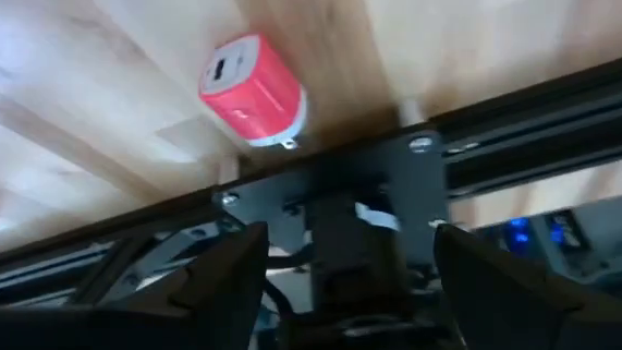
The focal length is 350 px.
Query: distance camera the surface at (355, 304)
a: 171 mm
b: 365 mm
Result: a: 171 mm
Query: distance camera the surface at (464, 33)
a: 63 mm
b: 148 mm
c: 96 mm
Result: b: 148 mm
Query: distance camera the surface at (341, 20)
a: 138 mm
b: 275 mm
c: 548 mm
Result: a: 138 mm
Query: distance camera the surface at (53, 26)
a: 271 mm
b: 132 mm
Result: b: 132 mm
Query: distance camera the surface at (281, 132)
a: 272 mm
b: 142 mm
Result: b: 142 mm
